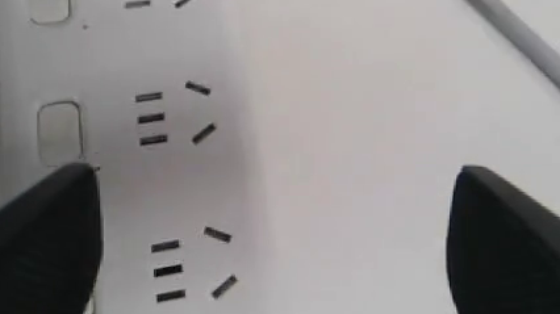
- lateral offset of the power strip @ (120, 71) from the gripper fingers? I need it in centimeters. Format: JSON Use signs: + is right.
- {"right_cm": -4.4}
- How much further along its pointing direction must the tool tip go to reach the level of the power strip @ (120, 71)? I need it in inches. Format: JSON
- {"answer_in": 3.0}
